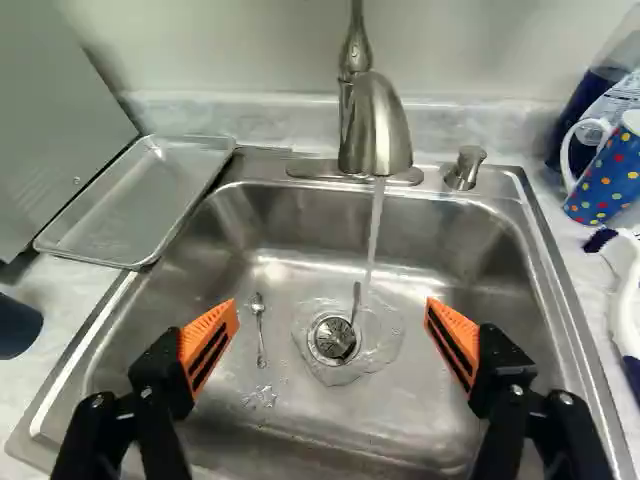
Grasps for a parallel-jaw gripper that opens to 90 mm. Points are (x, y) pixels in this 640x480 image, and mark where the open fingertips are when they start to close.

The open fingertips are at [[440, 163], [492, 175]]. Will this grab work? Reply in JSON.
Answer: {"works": true}

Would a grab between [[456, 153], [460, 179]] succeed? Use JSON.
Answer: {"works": true}

